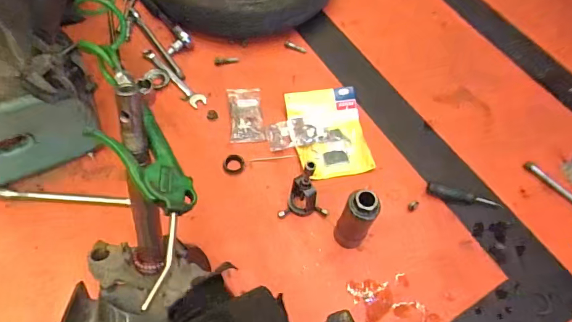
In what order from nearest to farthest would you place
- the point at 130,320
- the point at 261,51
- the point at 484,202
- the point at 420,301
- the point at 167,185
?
1. the point at 167,185
2. the point at 130,320
3. the point at 420,301
4. the point at 484,202
5. the point at 261,51

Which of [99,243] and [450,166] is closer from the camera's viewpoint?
[99,243]

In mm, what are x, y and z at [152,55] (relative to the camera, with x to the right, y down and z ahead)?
(-310, -246, 912)

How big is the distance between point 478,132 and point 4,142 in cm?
115.1

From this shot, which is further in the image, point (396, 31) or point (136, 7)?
point (396, 31)

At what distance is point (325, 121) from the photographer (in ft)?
2.697

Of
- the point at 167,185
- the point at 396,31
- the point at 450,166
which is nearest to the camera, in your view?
the point at 167,185

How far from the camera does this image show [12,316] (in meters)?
0.623

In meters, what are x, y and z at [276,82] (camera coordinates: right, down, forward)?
(-0.022, -0.181, 0.911)

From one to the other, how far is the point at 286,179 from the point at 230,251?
0.169 m

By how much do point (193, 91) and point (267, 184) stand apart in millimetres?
292

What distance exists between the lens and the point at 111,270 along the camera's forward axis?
0.535 metres

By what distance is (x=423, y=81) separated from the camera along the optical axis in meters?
1.223

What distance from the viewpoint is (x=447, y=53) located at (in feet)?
3.748

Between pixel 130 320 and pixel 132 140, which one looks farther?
pixel 130 320

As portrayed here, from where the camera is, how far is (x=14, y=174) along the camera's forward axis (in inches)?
28.48

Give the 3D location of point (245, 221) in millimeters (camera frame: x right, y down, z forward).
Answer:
(-77, 112, 734)

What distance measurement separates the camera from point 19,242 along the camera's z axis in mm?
686

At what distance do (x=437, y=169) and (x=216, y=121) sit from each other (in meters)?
0.486

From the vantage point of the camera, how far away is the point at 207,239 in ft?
2.356

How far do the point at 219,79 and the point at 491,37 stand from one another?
0.867 metres

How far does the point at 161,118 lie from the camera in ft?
2.725

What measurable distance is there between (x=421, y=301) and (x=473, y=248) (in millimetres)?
139
